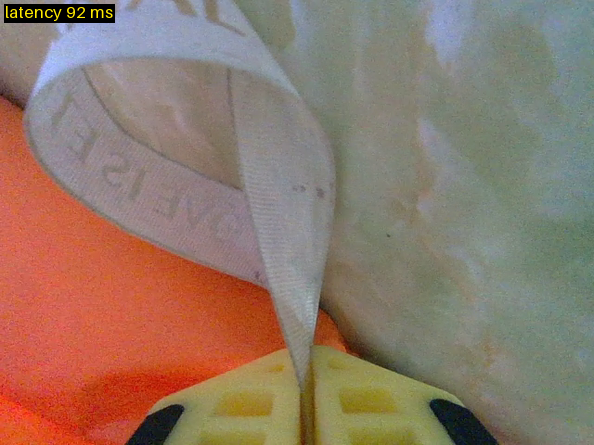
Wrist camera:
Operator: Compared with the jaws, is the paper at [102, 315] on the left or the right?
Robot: left
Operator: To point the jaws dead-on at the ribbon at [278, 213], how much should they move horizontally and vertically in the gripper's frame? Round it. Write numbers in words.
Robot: left: one centimetre and up: four centimetres
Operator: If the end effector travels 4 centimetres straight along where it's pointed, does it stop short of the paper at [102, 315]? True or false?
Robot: false
